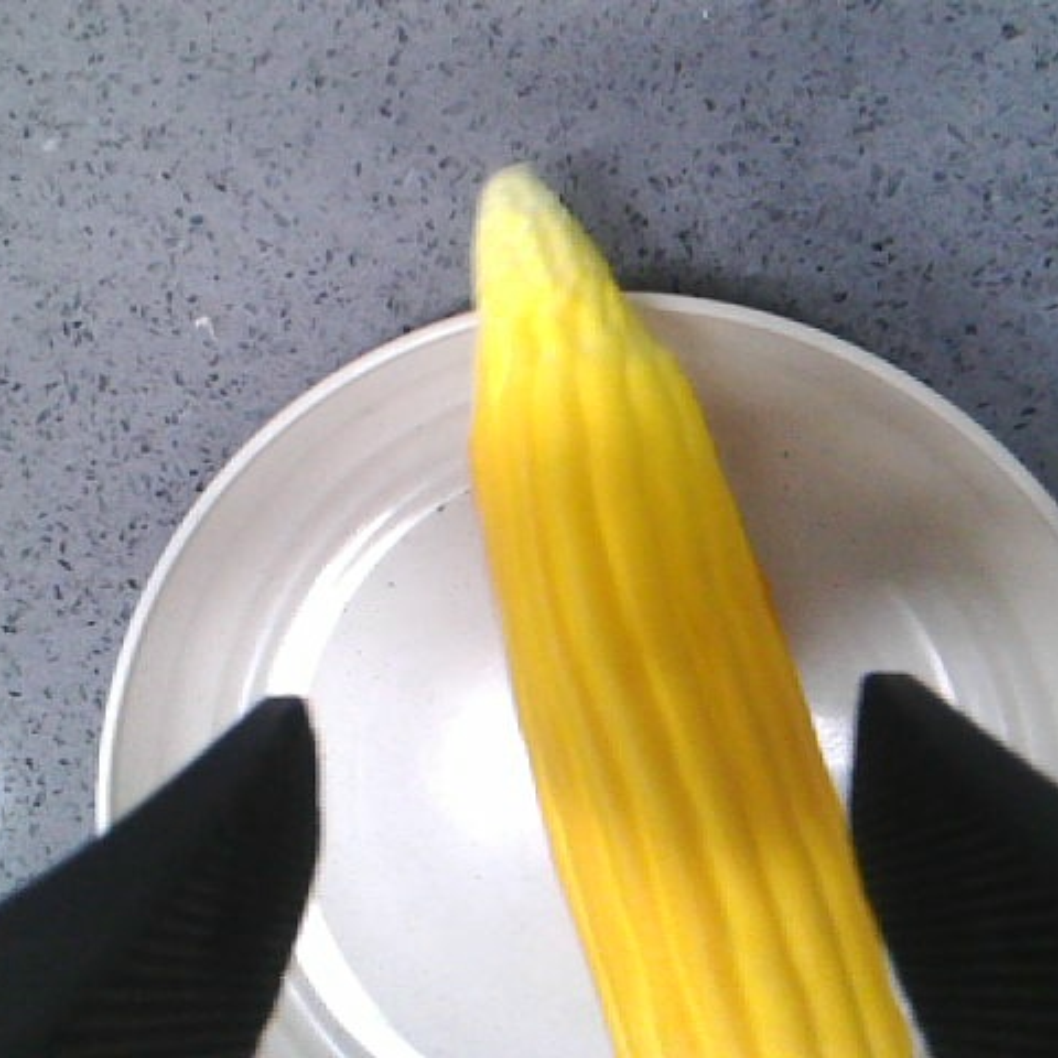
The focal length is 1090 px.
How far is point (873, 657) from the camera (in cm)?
21.3
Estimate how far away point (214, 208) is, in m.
0.237
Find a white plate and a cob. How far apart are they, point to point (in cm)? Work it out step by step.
White plate: pixel (322, 578), depth ≈ 22.2 cm
Cob: pixel (688, 799), depth ≈ 13.8 cm
Difference in the image plane ≈ 6.9 cm
Depth difference = 22.2 − 13.8 = 8.4 cm
Distance = √(difference in the image plane² + depth difference²) = √(6.9² + 8.4²) = 10.9 cm
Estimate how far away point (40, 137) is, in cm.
24.3
